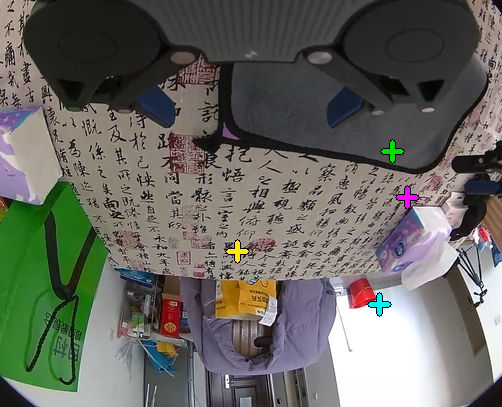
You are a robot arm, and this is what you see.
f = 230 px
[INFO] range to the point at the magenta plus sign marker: 32.1 centimeters
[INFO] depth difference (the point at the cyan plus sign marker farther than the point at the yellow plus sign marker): 208.7 centimeters
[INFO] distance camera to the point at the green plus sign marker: 24.4 centimeters
